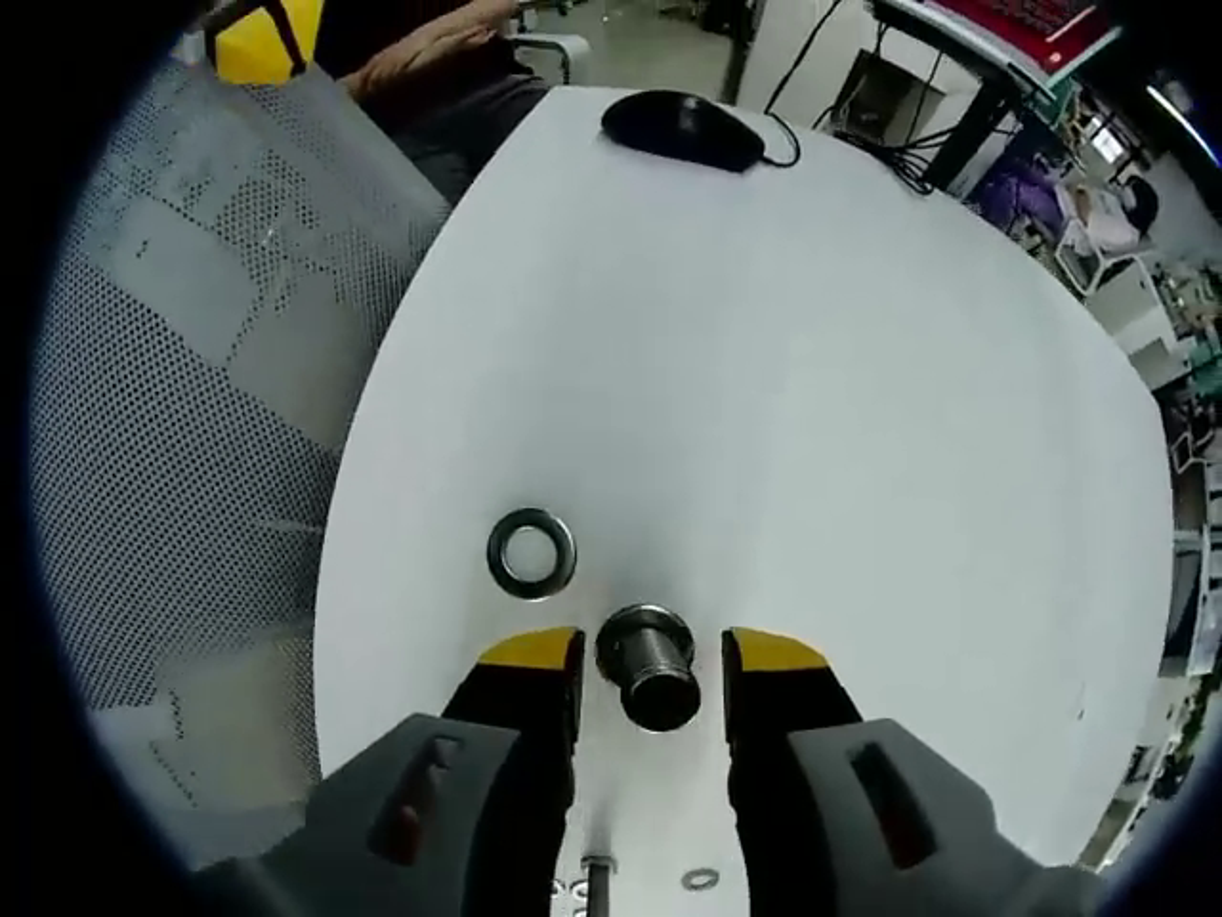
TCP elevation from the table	2.6 cm
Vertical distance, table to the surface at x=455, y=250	0.0 cm
